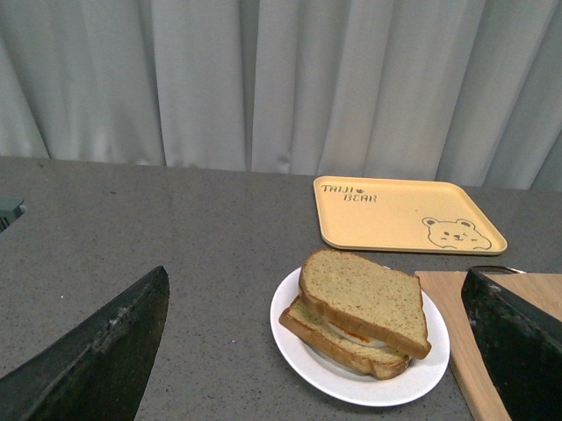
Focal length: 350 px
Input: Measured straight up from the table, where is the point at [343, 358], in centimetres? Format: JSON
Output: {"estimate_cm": 2.6}
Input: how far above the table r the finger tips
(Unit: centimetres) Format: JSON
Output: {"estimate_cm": 26.5}
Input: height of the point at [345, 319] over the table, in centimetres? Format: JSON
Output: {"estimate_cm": 6.9}
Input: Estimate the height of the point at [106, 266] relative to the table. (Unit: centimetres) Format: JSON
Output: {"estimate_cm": 0.0}
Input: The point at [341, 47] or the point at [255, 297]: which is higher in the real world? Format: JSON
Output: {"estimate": "point at [341, 47]"}
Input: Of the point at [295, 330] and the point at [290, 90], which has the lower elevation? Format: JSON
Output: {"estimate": "point at [295, 330]"}
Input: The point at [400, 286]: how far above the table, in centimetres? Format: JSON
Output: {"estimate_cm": 6.1}
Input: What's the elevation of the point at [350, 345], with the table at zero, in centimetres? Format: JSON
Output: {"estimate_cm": 3.2}
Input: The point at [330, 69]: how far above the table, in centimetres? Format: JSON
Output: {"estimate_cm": 22.3}
